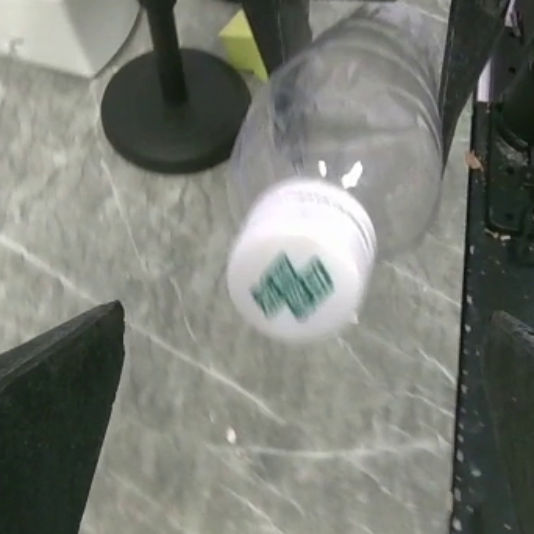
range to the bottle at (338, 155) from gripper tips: 4cm.
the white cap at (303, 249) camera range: 12cm.
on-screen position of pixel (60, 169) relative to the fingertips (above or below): Above.
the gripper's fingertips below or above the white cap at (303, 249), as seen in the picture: Below.
